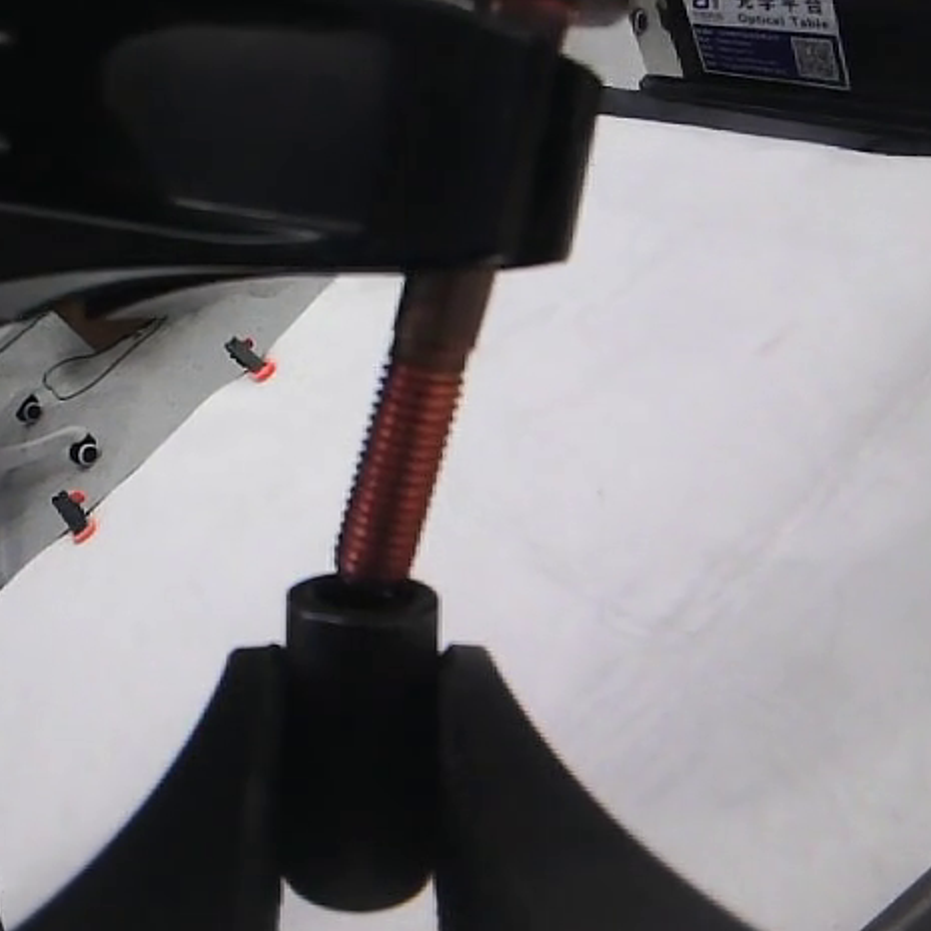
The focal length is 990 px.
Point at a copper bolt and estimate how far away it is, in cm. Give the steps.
Pixel: (445, 303)
Edge pixels: (370, 585), (451, 274)
Apparent size = √((451 - 370)² + (585 - 274)²) = 321 px
Real size ≈ 3.5 cm
Depth = focal length × real size / apparent size = 990 × 3.5 / 321 = 10.8 cm
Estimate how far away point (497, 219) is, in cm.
9.6
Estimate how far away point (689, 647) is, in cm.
39.5
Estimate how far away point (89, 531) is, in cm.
65.8
